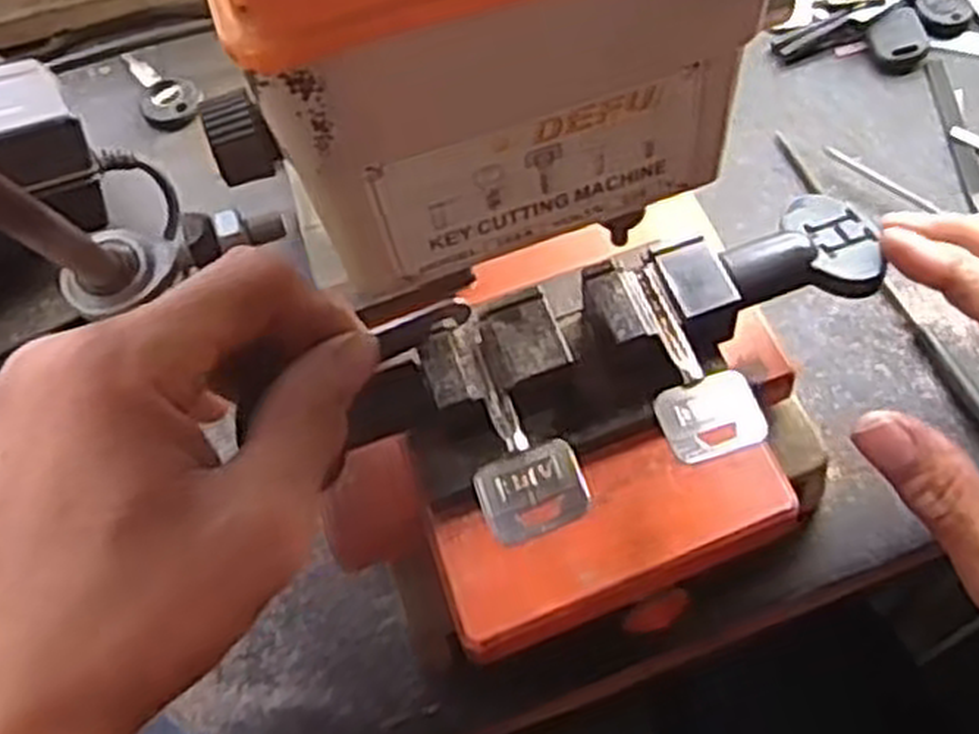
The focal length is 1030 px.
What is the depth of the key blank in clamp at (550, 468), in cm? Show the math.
Opposite edges: (483, 356), (548, 534)
Actual size: about 5.3 cm
Apparent size = sqrt((548 - 483)^2 + (534 - 356)^2) = 189 px
Depth = focal length * actual size / apparent size = 1030 * 5.3 / 189 = 28.9 cm
